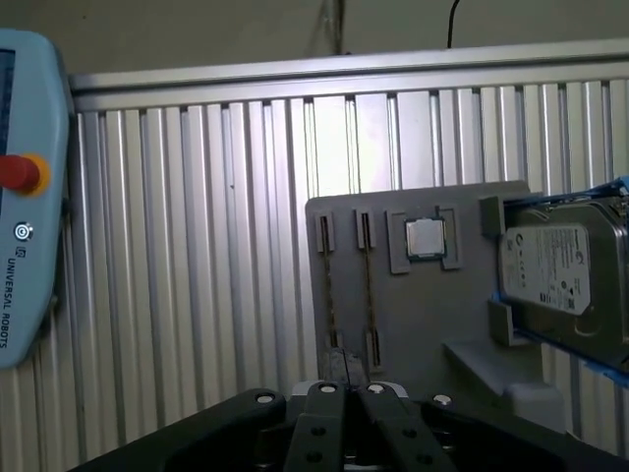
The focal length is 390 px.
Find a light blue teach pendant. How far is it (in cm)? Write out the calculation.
Pixel: (25, 196)
Endpoints: (36, 33), (36, 333)
Apparent span = 333 − 33 = 300 px
Real span ≈ 26.0 cm
Distance from the camera = focal length × real span ÷ apparent span = 390 × 26.0 ÷ 300 = 33.8 cm
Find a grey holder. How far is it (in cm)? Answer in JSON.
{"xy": [432, 324], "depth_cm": 35.6}
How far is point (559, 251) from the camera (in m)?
0.261
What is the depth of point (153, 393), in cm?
36.8
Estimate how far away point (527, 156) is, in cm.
35.9
